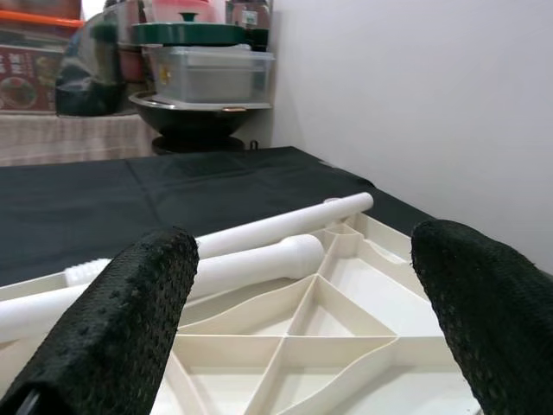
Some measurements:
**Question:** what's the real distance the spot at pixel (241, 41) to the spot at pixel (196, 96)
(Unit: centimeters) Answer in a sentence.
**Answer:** As the crow flies, the spot at pixel (241, 41) to the spot at pixel (196, 96) is 18.0 cm.

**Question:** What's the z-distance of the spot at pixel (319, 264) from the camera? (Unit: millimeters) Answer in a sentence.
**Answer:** The range from the camera to the spot at pixel (319, 264) is 366 mm.

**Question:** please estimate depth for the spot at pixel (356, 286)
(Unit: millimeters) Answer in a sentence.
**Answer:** The distance from the camera to the spot at pixel (356, 286) is 343 mm.

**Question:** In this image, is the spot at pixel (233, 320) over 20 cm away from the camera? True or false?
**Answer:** true

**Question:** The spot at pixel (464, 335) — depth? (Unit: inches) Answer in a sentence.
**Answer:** The distance between the lens and the spot at pixel (464, 335) is 3.0 in.

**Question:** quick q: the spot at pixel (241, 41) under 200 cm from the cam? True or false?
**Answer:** true

